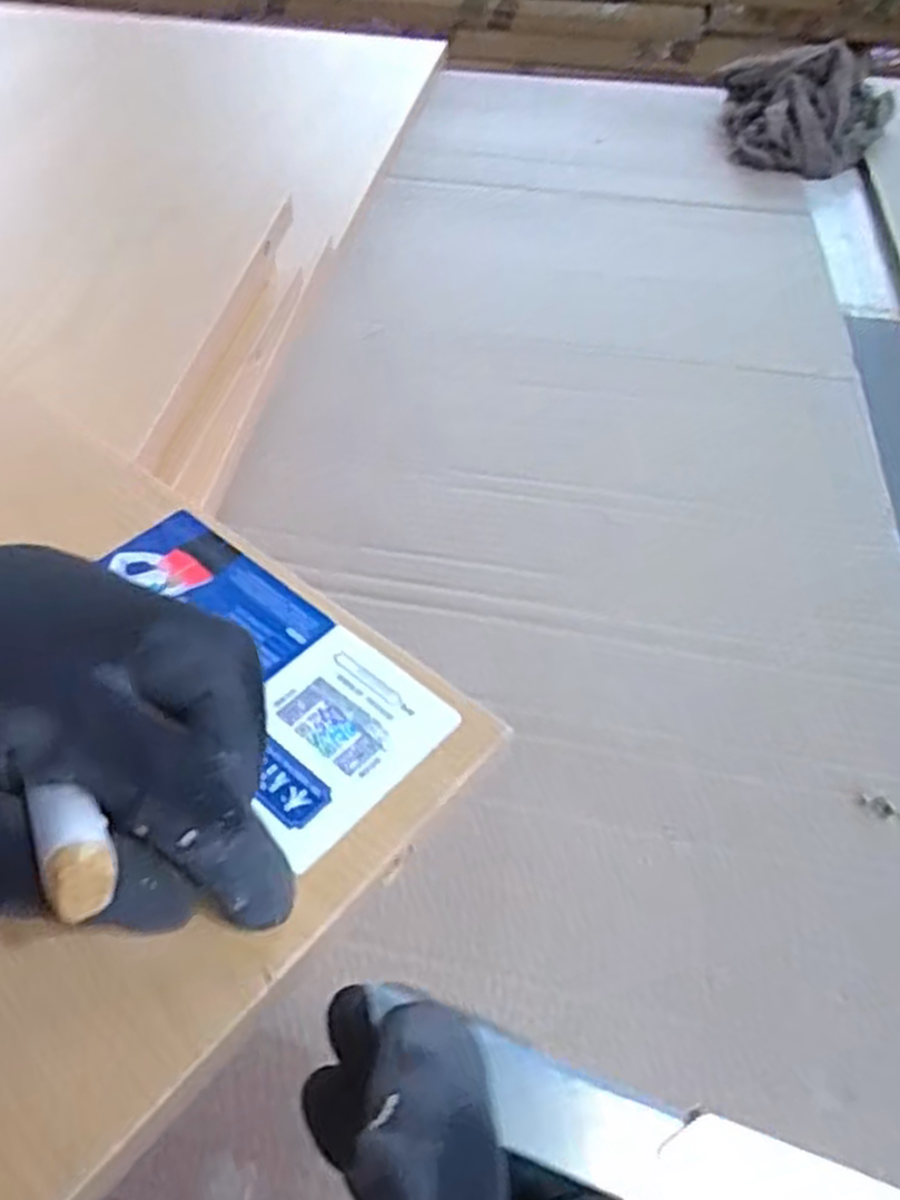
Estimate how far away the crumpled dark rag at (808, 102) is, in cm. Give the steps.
Edges: (722, 107), (895, 107)
Actual size ≈ 14.4 cm
Apparent size = 895 - 722 = 173 px
Focal length ≈ 890 px
Depth = focal length × actual size / apparent size = 890 × 14.4 / 173 = 74.1 cm
